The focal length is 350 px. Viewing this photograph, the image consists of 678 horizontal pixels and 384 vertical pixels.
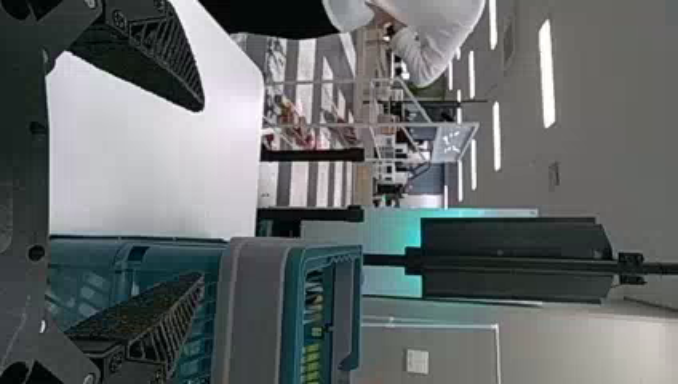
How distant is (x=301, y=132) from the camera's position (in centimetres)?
206.0

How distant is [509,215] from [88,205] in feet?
6.829

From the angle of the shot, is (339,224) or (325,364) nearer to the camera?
(325,364)

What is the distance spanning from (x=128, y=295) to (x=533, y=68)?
17.180 feet

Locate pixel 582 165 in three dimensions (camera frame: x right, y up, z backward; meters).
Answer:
(2.268, 0.233, -3.193)

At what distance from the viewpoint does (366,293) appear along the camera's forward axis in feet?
7.072

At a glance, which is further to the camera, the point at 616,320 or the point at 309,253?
the point at 616,320

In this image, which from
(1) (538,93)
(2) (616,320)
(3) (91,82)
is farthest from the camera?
(1) (538,93)

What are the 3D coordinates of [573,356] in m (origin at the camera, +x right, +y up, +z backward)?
(1.260, -0.891, -1.844)

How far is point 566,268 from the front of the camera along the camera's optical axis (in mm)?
1269

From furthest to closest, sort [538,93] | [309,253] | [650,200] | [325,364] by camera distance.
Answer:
[538,93], [650,200], [325,364], [309,253]

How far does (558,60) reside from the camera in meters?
3.824

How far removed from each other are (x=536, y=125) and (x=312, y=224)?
11.013 feet

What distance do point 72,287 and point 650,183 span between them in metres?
3.208

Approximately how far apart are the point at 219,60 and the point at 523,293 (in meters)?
1.401

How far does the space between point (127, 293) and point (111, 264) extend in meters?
0.026

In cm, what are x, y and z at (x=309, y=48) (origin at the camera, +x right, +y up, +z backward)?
(-31.7, 151.2, -368.2)

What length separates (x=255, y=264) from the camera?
0.756 feet

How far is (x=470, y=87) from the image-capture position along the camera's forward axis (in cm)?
585.8

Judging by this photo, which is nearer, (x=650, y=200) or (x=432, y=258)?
(x=432, y=258)

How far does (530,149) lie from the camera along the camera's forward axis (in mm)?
4299

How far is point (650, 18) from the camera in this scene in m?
2.579

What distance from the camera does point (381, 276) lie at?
216.4cm
